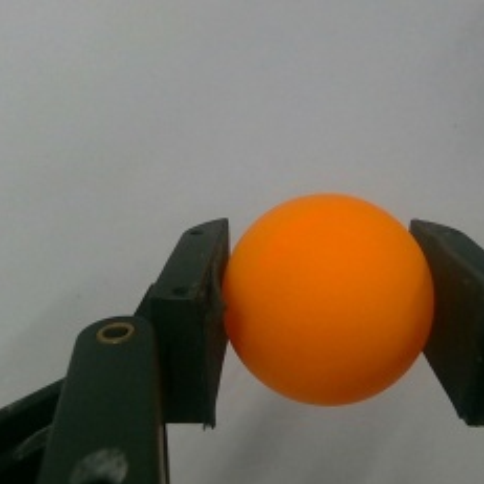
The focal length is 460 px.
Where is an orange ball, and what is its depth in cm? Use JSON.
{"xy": [325, 279], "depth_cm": 8.1}
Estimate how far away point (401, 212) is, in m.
0.18
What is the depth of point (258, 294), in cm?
8.4
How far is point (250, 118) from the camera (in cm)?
19.9
